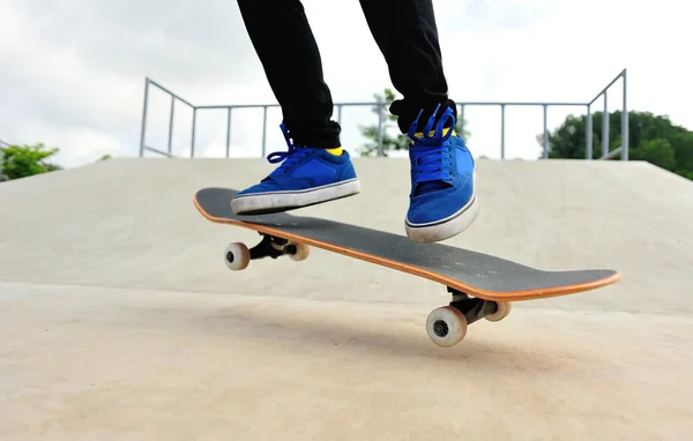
closer: pixel (453, 162) or the skateboard truck located at (263, 251): pixel (453, 162)
Euclidean the blue shoe with laces located at (440, 182)–the skateboard located at (402, 254) (meters): 0.16
distance between pixel (281, 32) and the skateboard truck located at (263, 251) (meters): 0.44
depth reading for the skateboard located at (402, 254) (meters): 1.28
viewer distance to the blue shoe with laces located at (440, 182) (meters): 1.20
lens-to-pixel (281, 32) distance (meters): 1.30
pixel (426, 164) camera range (meters): 1.21
